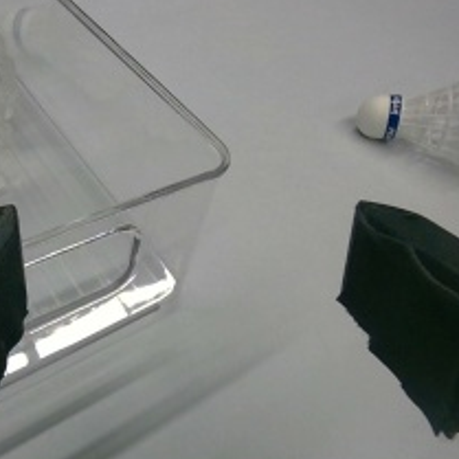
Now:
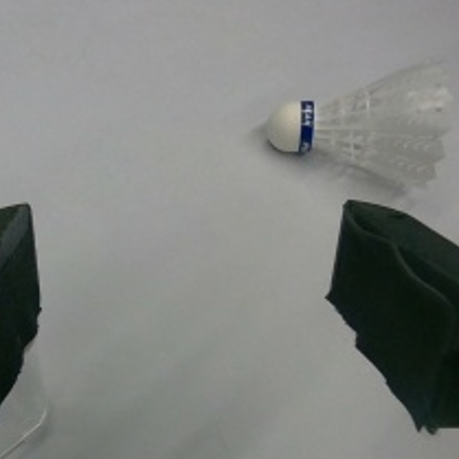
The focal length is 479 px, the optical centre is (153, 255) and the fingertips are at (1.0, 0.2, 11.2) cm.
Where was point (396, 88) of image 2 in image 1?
out of view
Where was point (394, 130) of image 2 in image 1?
out of view
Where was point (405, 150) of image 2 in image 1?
out of view
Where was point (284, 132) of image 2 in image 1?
[373, 120]
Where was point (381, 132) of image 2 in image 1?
out of view
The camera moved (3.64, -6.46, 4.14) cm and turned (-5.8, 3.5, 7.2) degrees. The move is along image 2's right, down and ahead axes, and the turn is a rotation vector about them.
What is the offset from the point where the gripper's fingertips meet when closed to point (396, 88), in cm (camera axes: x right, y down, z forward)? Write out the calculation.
Same point in image 1: out of view, so can't triangulate
Depth by eye ~ 22.4 cm
Right of the camera ~ 11.5 cm
Down from the camera ~ -7.9 cm
Offset = (right, down, depth) - fingertips = (11.5, -7.9, 22.4) - (1.0, 0.2, 11.2) = (10.5, -8.1, 11.2) cm
Between the fingers? no
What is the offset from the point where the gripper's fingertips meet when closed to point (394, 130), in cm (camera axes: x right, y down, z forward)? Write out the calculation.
Same point in image 1: out of view, so can't triangulate
Depth by eye ~ 22.1 cm
Right of the camera = (x - centre x) * depth / focal length = (394 - 153) * 22.1 / 479 = 11.1 cm
Down from the camera = (y - centre y) * depth / focal length = (130 - 255) * 22.1 / 479 = -5.8 cm
Offset = (right, down, depth) - fingertips = (11.1, -5.8, 22.1) - (1.0, 0.2, 11.2) = (10.1, -6.0, 10.9) cm
Between the fingers? no
